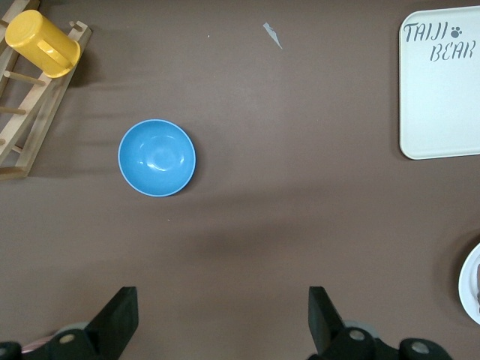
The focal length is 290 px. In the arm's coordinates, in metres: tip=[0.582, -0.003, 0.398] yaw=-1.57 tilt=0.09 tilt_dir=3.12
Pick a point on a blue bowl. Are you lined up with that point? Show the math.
Blue bowl: pixel (156, 158)
Going straight down, the gripper lands at: (237, 178)
Offset right in the image ≈ -0.151 m
Offset up in the image ≈ 0.043 m
Image right, in the arm's axes = (cos(yaw), sin(yaw)) = (cos(-1.57), sin(-1.57)) = (0.001, -1.000)
Image up, in the arm's axes = (-sin(yaw), cos(yaw)) = (1.000, 0.001)
Move = offset right × image right + offset up × image up = -0.151 × (0.001, -1.000) + 0.043 × (1.000, 0.001) = (0.043, 0.151) m
New position = tip + move = (0.582, -0.003) + (0.043, 0.151) = (0.625, 0.148) m
Distance to move = √(0.043² + 0.151²) = 0.157 m
Lined up (within 0.02 m)? 0.157 ≥ 0.02, so no
